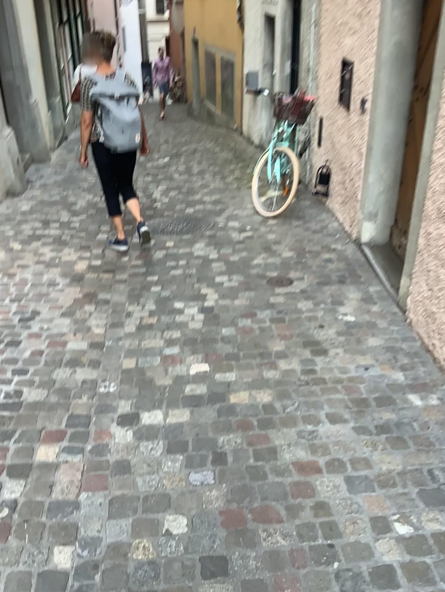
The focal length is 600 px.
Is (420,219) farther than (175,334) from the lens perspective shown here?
No

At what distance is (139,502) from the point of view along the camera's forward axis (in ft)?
7.15

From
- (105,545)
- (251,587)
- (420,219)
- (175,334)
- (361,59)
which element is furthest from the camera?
(361,59)

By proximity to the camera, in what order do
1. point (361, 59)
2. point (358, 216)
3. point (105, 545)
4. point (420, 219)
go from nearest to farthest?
point (105, 545) → point (420, 219) → point (361, 59) → point (358, 216)

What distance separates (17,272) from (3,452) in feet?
8.18

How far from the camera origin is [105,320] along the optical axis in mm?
3800

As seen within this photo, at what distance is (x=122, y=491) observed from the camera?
2.24 m

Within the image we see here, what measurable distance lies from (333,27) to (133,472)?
3.53 m

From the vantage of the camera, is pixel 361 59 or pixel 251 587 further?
pixel 361 59

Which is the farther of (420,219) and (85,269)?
(85,269)

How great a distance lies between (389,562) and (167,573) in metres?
0.70

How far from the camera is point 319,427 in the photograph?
2.59 meters

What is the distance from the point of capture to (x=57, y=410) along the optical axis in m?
2.79

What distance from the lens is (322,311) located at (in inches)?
150

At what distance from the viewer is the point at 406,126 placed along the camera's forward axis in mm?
3990

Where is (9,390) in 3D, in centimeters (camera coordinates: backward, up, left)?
(-295, -47, 106)

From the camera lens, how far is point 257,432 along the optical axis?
2.58m

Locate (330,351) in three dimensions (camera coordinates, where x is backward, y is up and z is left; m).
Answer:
(-3.29, -0.30, -0.59)

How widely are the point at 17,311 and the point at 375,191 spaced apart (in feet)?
8.41

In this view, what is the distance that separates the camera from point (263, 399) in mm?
2846

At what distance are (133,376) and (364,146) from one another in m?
2.32

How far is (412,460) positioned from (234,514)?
2.42 ft

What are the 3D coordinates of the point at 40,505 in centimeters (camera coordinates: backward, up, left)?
(-215, -77, 66)
